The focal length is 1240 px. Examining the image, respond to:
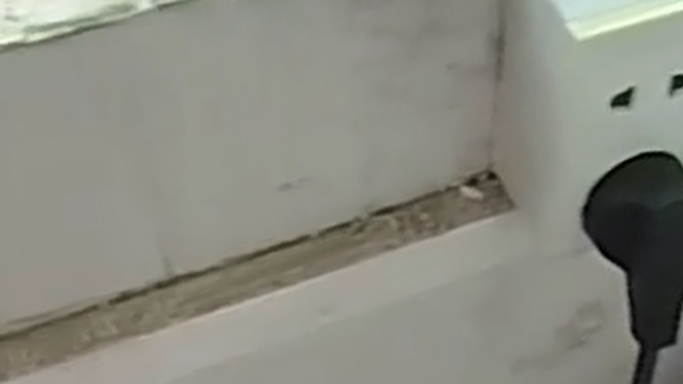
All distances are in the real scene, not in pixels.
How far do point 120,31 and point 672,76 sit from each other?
0.138 meters

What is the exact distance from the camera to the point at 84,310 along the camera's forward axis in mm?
347

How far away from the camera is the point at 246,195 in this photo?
0.345 m

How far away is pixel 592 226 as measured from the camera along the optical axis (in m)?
0.336

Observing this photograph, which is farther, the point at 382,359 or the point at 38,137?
the point at 382,359

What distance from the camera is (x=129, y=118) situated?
310 millimetres

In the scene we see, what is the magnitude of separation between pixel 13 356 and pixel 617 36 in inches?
7.06

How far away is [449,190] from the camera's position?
0.375 m

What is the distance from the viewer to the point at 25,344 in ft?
1.116

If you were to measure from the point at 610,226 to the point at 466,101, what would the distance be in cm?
5.5

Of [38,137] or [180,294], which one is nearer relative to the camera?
[38,137]

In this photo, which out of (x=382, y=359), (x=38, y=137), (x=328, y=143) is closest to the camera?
(x=38, y=137)

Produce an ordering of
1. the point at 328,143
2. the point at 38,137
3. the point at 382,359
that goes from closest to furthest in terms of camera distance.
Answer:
the point at 38,137, the point at 328,143, the point at 382,359

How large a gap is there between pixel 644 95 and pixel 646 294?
0.199ft

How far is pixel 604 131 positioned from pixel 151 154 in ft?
0.384

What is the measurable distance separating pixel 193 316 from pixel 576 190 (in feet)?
0.364

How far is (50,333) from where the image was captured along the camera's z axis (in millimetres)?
343

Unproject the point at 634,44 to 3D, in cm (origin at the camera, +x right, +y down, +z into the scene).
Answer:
(7.2, -3.7, 30.1)

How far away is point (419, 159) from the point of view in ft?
1.193

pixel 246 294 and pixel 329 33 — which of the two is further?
pixel 246 294

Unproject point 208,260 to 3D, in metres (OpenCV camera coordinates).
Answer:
(-0.037, 0.019, 0.356)

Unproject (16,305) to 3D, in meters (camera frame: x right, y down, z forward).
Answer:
(-0.086, 0.030, 0.338)

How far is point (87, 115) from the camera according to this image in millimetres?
304
